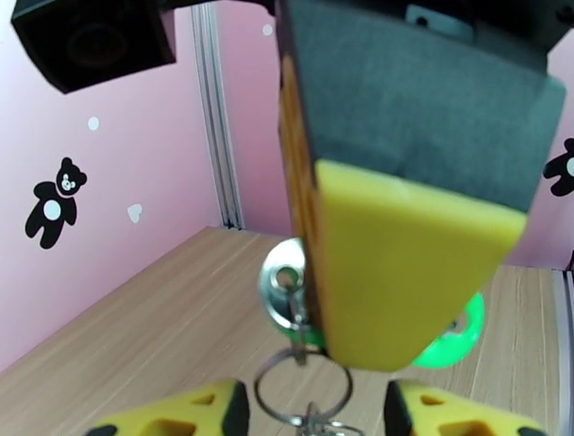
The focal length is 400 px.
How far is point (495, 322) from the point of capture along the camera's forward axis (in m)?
0.446

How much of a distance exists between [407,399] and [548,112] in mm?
66

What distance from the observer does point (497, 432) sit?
0.199ft

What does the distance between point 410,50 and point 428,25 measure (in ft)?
0.067

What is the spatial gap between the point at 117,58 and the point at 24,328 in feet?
1.962

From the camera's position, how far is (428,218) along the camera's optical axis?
0.173 feet

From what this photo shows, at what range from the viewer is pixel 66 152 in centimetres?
56.4

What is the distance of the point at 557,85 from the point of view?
59mm

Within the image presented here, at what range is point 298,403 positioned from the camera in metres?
0.393

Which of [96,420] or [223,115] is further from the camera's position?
[223,115]

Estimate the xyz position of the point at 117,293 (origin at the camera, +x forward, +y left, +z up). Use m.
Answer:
(0.646, 0.302, -0.136)

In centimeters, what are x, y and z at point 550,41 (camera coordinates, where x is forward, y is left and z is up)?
(6.7, -5.9, 4.0)

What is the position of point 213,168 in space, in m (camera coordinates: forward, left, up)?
(0.876, 0.164, 0.109)

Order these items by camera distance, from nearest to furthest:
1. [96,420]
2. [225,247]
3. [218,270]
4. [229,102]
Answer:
[96,420] < [218,270] < [225,247] < [229,102]

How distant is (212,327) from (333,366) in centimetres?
18.6

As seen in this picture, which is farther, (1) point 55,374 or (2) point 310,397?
(1) point 55,374

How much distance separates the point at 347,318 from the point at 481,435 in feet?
0.129

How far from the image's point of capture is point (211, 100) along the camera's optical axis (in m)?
0.818

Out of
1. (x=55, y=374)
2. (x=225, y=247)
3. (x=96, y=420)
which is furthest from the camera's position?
(x=225, y=247)

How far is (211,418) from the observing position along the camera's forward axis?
71mm

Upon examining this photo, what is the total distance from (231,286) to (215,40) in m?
0.507

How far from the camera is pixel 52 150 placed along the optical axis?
539mm
